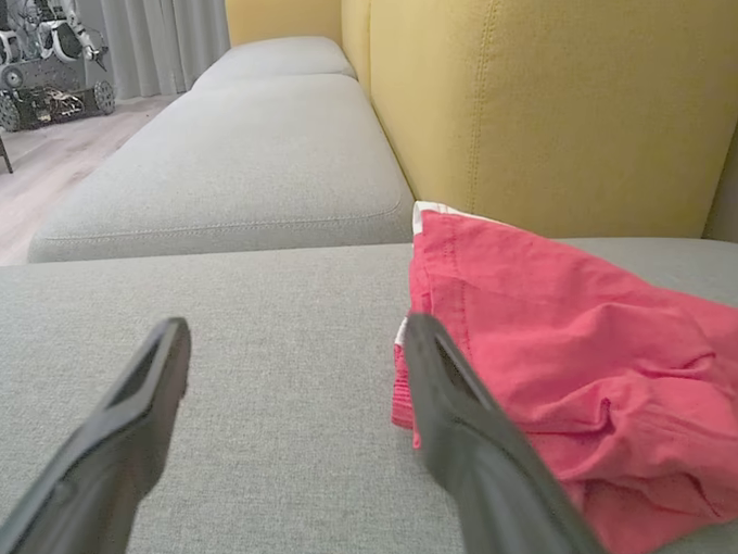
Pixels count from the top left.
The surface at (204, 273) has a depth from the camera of 474 mm.
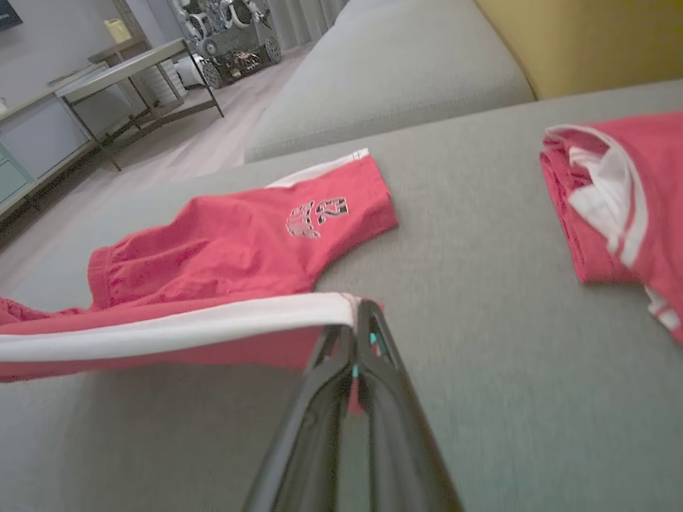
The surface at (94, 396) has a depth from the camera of 280 mm.
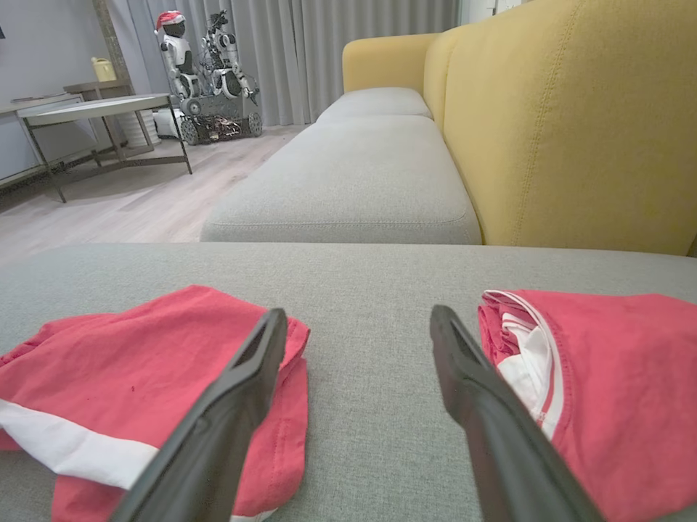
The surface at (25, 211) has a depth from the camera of 1947 mm.
